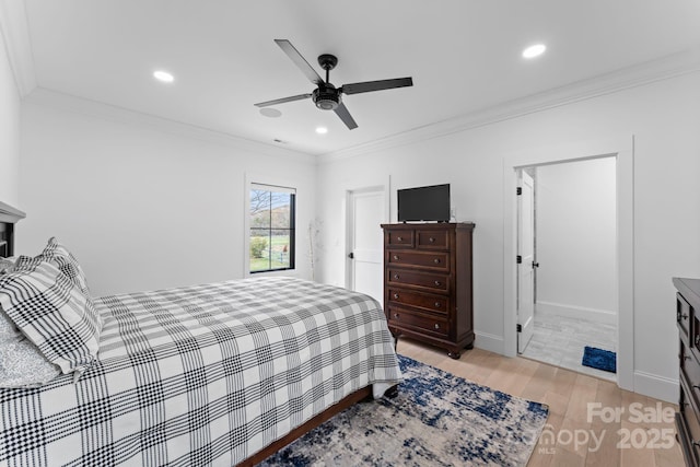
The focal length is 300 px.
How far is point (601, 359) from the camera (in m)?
2.965
